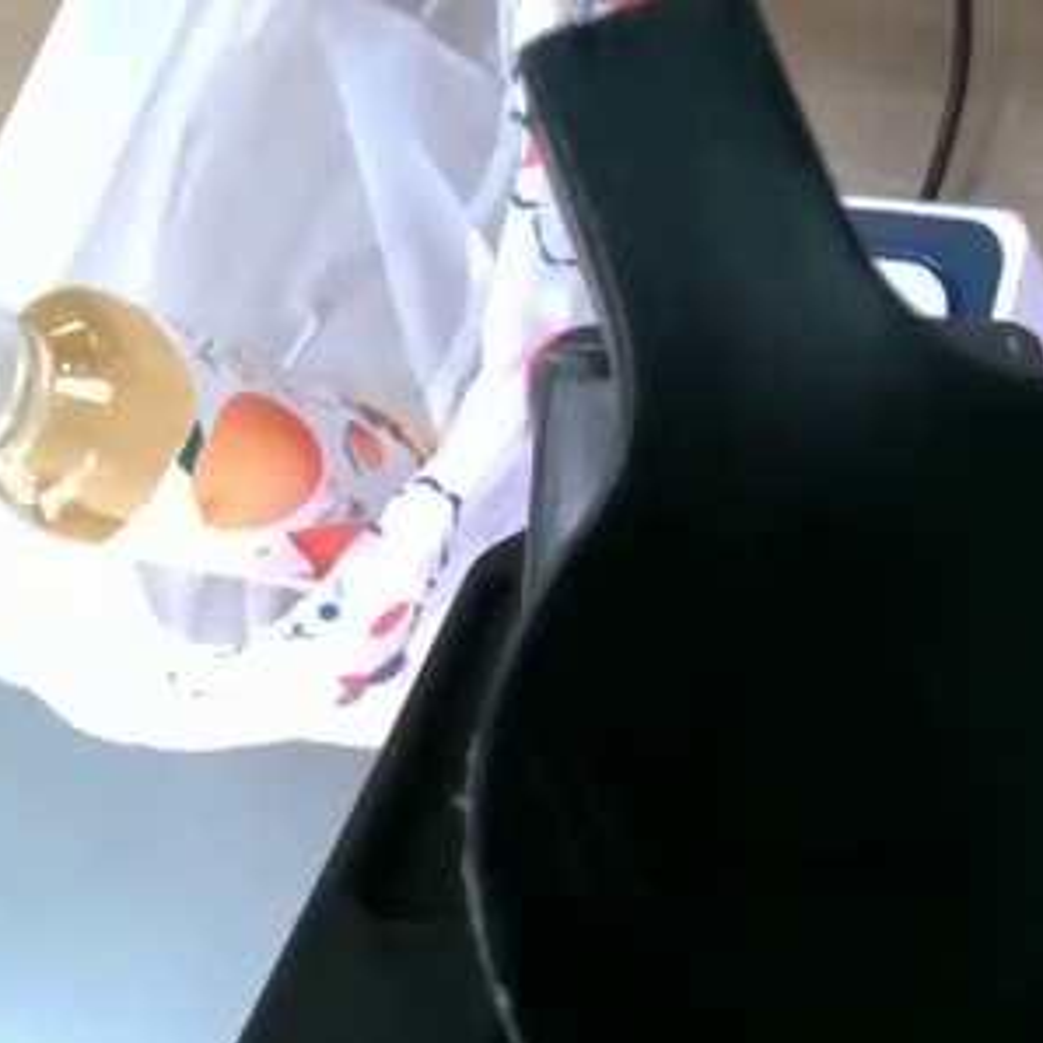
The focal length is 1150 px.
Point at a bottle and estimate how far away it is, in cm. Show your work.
Pixel: (75, 400)
Opposite edges: (76, 542), (171, 331)
Size in pixels = √((171 - 76)² + (542 - 331)²) = 231 px
True size ≈ 6.0 cm
Depth = focal length × true size / size in pixels = 1150 × 6.0 / 231 = 29.9 cm
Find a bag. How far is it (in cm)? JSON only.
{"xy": [271, 211], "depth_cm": 43.3}
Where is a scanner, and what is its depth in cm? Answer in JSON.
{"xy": [978, 267], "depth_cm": 25.4}
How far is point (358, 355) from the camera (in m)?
0.41
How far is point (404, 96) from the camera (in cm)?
41.3
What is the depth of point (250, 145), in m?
0.43
